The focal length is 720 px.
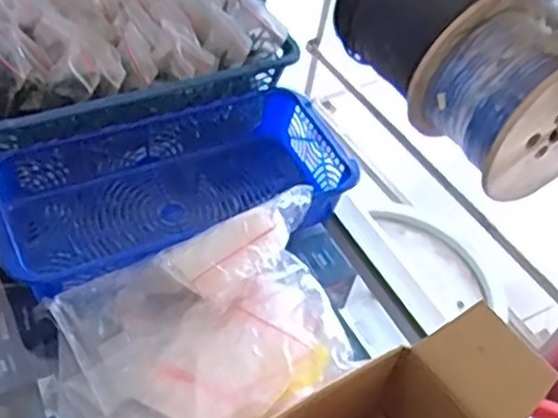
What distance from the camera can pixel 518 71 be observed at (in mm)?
1383

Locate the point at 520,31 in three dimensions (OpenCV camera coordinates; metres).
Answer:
(0.469, -0.345, 1.454)

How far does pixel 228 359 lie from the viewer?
0.46 m

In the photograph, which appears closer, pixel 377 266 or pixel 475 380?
pixel 475 380

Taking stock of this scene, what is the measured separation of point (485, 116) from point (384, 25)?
1.289 feet

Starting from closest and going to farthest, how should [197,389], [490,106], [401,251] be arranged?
[197,389] → [401,251] → [490,106]

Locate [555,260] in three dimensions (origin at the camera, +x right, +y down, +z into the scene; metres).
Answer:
(0.705, 0.134, 1.889)

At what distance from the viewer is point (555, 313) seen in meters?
2.02

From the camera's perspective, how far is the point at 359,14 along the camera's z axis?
165.1 centimetres

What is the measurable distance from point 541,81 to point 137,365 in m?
1.08

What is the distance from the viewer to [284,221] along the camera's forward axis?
504 millimetres

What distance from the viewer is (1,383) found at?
621mm

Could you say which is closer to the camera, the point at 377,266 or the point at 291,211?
the point at 291,211

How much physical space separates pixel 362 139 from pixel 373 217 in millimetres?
1345

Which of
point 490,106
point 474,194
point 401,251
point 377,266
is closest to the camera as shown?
point 377,266

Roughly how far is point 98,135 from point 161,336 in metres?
0.17

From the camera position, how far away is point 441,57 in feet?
4.85

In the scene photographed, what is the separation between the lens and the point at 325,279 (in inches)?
24.95

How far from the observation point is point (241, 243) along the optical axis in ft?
1.59

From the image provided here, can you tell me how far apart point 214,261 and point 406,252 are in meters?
0.65

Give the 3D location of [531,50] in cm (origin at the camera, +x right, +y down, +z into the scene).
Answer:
(46.7, -29.3, 138.5)

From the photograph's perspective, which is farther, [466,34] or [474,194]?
[474,194]

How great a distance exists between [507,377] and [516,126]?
3.346ft
